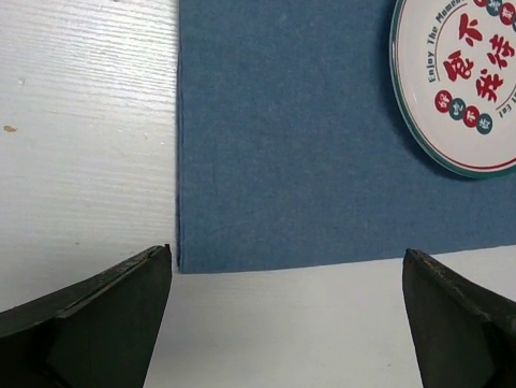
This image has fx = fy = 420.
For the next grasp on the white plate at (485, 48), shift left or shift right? right
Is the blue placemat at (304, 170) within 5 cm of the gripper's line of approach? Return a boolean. False
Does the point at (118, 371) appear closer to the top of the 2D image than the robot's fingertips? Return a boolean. False
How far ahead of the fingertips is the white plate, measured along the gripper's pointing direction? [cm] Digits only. 25.3
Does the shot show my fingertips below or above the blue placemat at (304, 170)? Below
